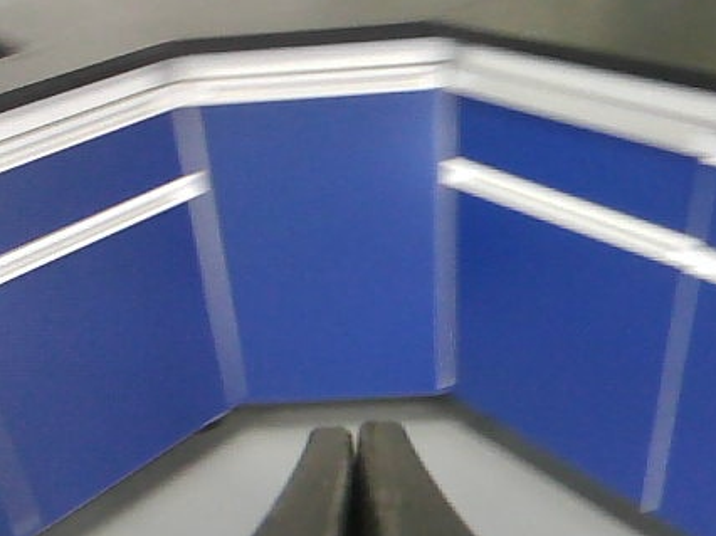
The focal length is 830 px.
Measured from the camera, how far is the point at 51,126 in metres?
1.022

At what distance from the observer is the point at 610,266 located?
1.046 m

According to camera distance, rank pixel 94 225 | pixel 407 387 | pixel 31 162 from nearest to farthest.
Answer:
pixel 31 162, pixel 94 225, pixel 407 387

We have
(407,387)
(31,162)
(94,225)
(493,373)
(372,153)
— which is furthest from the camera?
(407,387)

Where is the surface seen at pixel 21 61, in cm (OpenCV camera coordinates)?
(-42.6, -26.2, 105.3)

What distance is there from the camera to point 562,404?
47.17 inches

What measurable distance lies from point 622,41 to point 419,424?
2.531 ft

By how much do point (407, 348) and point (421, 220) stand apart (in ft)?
0.783

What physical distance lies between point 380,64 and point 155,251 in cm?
41.5

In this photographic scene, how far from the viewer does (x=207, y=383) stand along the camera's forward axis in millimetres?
1348

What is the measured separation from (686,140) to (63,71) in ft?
2.397

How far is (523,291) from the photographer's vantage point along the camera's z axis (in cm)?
118.7

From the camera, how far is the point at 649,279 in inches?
39.65

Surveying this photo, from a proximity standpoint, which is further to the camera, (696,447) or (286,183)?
(286,183)

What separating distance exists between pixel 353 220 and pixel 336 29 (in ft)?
0.968

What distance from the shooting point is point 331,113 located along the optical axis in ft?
3.799

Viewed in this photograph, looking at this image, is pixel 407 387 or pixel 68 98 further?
pixel 407 387

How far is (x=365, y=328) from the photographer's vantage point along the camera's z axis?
1358 mm

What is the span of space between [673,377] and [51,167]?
81.4 cm

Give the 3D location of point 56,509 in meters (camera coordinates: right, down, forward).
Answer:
(-0.440, 0.353, 1.208)

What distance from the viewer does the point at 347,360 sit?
4.558 feet

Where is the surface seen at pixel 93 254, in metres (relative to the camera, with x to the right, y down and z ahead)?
(-0.358, -0.018, 1.118)

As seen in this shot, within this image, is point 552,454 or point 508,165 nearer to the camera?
point 508,165
